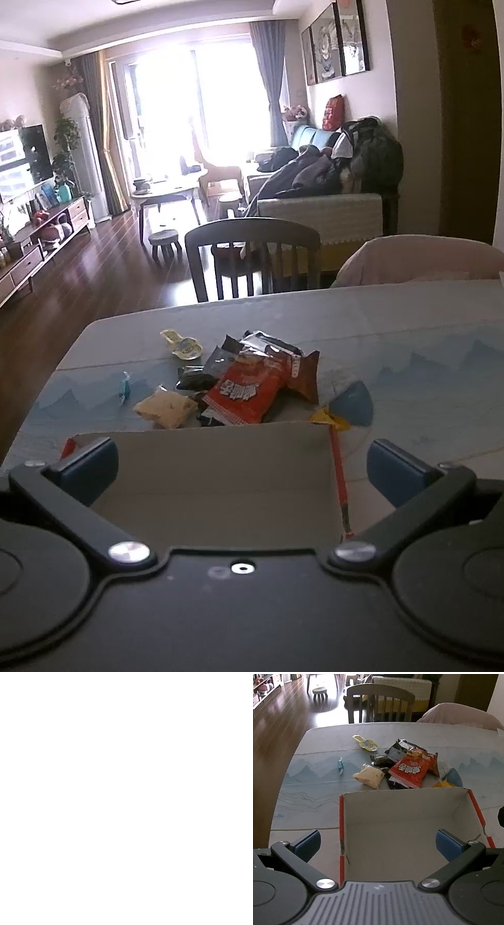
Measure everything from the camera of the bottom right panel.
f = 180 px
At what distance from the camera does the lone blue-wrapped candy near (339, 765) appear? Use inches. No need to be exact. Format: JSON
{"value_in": 21}
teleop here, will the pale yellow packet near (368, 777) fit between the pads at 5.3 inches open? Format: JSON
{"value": true}
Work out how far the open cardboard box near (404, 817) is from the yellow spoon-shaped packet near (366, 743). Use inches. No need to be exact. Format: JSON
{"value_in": 12}
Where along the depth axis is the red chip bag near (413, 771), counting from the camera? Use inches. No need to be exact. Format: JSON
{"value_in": 19}
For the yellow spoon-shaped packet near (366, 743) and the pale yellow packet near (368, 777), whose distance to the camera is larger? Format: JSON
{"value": "yellow spoon-shaped packet"}
